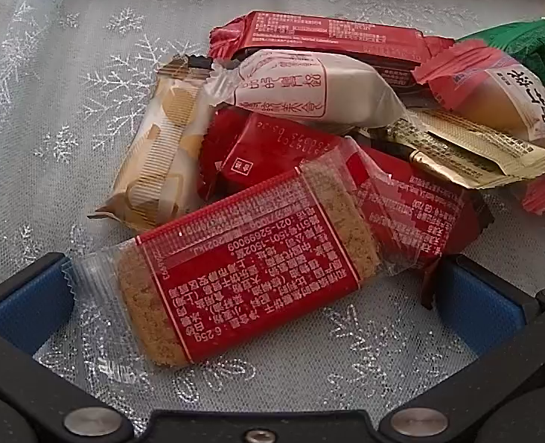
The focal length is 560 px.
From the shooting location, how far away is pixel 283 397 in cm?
13.0

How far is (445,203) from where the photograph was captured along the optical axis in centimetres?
14.4

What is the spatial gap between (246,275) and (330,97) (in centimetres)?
5.3

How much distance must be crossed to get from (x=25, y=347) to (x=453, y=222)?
0.357 feet

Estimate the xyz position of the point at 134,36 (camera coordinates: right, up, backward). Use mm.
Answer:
(-54, 71, -204)

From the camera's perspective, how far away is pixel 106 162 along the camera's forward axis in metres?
0.167

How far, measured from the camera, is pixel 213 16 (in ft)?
0.705

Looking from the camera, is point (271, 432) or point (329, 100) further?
point (329, 100)

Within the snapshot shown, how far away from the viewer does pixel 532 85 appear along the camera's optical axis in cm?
16.4

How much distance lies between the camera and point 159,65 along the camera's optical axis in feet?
0.637

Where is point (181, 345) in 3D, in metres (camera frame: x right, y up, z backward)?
(-0.022, -0.030, -0.131)

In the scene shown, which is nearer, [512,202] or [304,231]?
[304,231]

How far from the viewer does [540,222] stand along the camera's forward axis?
0.530 ft

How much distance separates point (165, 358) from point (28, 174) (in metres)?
0.074

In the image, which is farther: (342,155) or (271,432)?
(342,155)

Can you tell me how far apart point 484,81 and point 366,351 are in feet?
0.298

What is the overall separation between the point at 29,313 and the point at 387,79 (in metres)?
0.128

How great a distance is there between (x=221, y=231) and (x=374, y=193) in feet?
0.134

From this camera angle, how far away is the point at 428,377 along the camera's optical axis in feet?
0.438

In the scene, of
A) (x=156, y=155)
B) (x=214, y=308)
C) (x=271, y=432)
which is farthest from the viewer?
(x=156, y=155)

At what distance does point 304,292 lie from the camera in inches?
5.30

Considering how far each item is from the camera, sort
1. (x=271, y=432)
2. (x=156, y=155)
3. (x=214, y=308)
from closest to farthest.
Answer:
(x=271, y=432)
(x=214, y=308)
(x=156, y=155)

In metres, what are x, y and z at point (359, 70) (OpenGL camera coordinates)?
(0.025, 0.043, -0.154)
